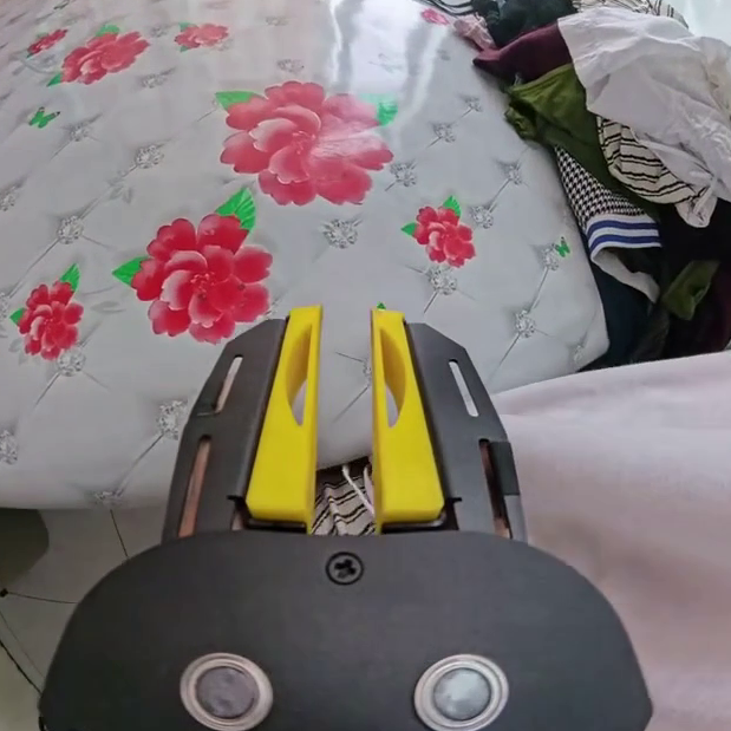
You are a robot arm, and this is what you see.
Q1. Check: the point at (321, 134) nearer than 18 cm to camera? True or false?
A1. False.

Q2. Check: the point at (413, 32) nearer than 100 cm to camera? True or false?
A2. True.

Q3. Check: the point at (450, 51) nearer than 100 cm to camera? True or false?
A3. True.

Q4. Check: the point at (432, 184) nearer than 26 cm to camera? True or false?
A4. False.

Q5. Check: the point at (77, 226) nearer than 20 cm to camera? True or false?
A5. False.

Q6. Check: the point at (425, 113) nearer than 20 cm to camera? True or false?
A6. False.

